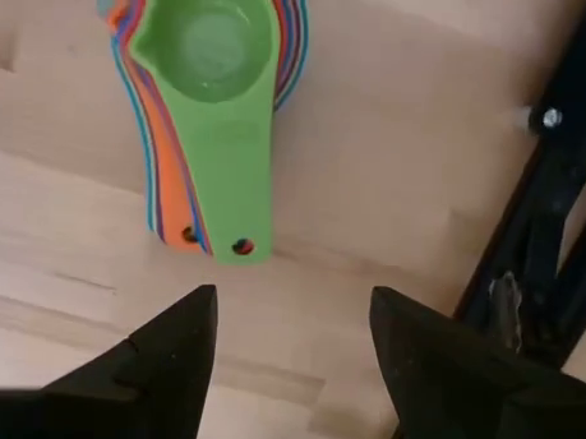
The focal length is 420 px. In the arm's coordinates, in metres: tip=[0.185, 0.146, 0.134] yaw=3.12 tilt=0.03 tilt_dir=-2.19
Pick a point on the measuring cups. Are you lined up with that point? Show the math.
Measuring cups: pixel (211, 104)
Spot straight below the gripper: (273, 176)
Gap right in the picture ~ -0.029 m
Gap up in the picture ~ 0.045 m
Picture right, in the arm's axes = (cos(yaw), sin(yaw)) = (cos(3.12), sin(3.12)) = (-1.000, 0.022)
Picture up, in the arm's axes = (-sin(yaw), cos(yaw)) = (-0.022, -1.000)
Move = gap right * picture right + gap up * picture up = -0.029 * (-1.000, 0.022) + 0.045 * (-0.022, -1.000) = (0.028, -0.046) m
Goal = tip + move = (0.185, 0.146) + (0.028, -0.046) = (0.213, 0.100) m
Length of the move = sqrt(0.028**2 + (-0.046)**2) = 0.054 m
Lined up (within 0.02 m)? 0.054 >= 0.02, so no
